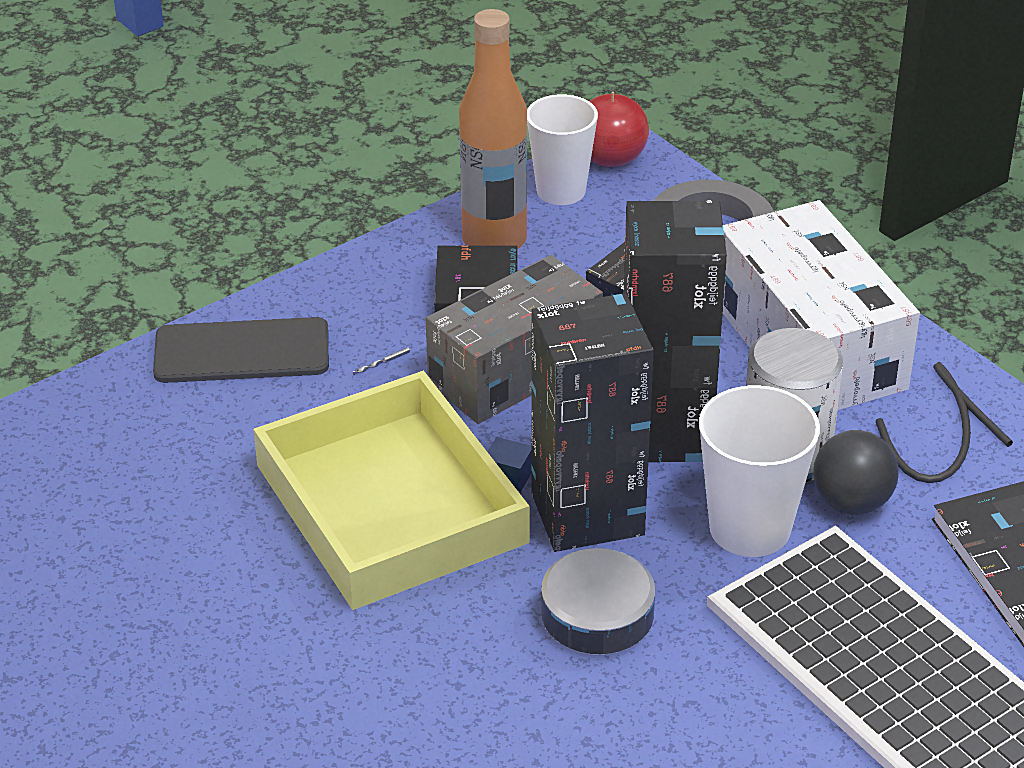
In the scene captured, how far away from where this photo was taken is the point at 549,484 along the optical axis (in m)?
1.718

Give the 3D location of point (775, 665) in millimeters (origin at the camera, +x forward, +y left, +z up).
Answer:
(1648, -194, -207)

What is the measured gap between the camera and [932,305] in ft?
10.786

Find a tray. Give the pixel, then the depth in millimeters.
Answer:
(391, 488), 1798 millimeters

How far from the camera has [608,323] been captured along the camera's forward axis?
1.658m

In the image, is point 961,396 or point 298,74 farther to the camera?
point 298,74

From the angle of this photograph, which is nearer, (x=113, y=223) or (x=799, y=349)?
(x=799, y=349)

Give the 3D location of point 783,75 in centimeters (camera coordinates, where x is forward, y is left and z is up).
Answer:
(375.9, -45.6, 51.8)

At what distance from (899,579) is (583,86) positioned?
214.2 centimetres

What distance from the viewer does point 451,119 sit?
3.664 metres

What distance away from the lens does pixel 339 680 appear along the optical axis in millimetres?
1646

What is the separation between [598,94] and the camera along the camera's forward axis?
146.39 inches

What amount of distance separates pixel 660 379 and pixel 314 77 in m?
2.110

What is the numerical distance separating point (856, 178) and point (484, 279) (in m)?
1.684

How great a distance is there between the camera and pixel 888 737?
1.580m

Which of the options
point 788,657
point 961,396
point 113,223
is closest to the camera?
point 788,657

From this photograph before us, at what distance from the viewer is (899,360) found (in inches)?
73.34

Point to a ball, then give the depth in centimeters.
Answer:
(856,472), 173.2 centimeters

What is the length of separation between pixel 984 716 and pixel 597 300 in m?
0.414
